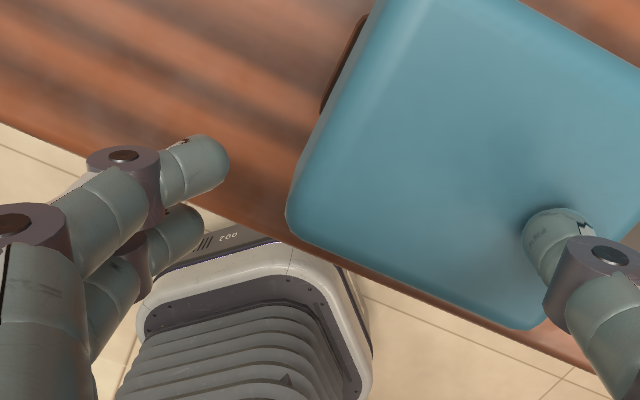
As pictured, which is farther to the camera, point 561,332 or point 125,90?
point 561,332

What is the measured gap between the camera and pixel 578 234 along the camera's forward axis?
0.360 ft

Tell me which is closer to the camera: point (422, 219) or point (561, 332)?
point (422, 219)

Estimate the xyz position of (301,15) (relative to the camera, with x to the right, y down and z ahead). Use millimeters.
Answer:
(-9, -87, 207)

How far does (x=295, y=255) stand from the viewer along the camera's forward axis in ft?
2.944

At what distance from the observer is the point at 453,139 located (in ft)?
0.393

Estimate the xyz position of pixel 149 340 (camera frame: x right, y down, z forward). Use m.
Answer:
(-0.365, 0.301, 0.938)

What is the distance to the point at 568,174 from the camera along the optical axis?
12.2 cm

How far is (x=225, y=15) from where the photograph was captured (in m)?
0.209

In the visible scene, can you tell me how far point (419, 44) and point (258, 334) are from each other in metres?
0.779

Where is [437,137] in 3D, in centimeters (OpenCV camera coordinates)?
(3.2, -1.7, 12.0)

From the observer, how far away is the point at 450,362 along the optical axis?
1304 millimetres

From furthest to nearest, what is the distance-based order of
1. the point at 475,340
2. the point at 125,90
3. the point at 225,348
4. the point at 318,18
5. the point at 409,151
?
the point at 475,340
the point at 225,348
the point at 125,90
the point at 318,18
the point at 409,151

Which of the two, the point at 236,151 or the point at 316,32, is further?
the point at 236,151

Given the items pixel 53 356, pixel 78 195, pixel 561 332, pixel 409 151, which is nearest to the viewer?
pixel 53 356

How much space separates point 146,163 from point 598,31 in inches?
8.24

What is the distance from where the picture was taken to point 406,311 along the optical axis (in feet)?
4.022

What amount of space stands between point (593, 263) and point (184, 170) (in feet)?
0.320

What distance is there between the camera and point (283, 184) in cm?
24.8

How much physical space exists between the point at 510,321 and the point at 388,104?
87mm

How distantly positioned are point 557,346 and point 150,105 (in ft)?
0.962

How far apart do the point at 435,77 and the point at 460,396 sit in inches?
57.80

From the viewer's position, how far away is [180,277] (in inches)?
37.22
